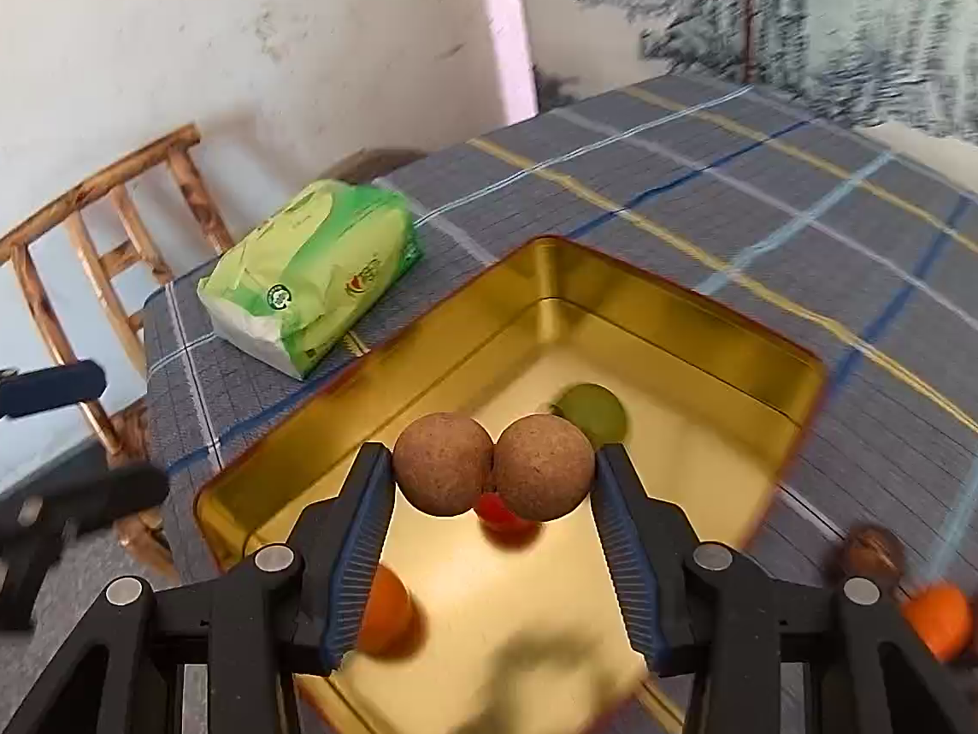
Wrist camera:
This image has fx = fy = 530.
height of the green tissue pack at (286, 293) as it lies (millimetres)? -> 66 mm
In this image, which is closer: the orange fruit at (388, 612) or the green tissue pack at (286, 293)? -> The orange fruit
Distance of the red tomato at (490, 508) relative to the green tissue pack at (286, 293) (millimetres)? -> 181 mm
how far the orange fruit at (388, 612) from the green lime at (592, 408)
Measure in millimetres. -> 120 mm
